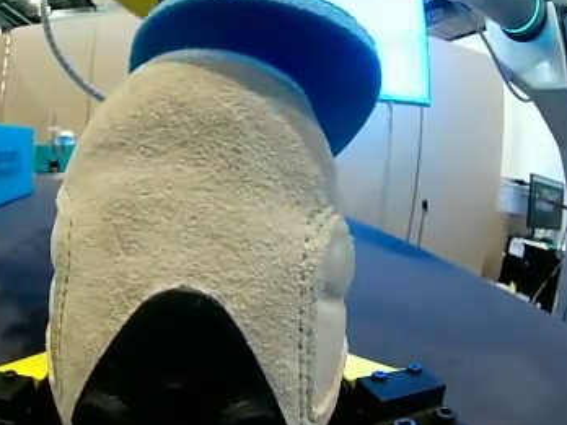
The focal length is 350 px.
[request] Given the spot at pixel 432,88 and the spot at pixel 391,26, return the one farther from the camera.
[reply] the spot at pixel 432,88
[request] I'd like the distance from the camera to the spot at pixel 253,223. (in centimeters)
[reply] 6 centimeters
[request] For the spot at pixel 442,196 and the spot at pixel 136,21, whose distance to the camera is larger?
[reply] the spot at pixel 442,196
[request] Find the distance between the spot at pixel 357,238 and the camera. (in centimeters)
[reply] 49 centimeters
